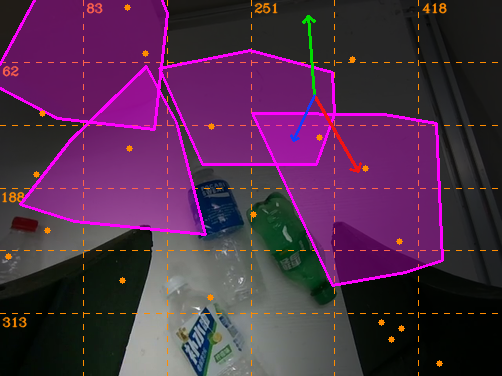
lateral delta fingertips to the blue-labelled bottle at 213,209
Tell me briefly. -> Just about 45 mm to the left.
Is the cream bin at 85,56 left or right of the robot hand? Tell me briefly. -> From what I can see, left.
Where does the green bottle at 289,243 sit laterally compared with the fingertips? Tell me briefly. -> Close to 52 mm to the right.
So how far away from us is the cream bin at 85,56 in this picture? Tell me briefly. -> About 390 mm.
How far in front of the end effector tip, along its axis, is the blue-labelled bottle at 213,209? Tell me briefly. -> Something like 163 mm.
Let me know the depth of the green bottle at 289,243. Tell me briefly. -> Depth: 392 mm.
